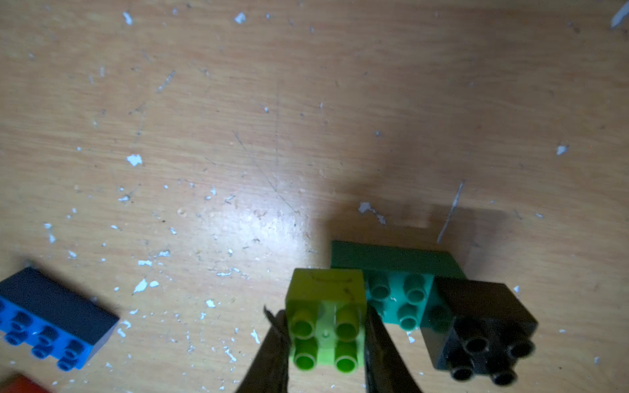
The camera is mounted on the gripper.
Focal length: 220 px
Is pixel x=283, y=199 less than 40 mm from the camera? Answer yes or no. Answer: no
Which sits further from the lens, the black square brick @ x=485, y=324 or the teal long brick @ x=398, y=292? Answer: I think the teal long brick.
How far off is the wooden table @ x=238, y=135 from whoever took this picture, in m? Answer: It's about 0.102 m away.
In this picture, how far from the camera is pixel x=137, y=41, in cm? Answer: Its depth is about 9.2 cm.
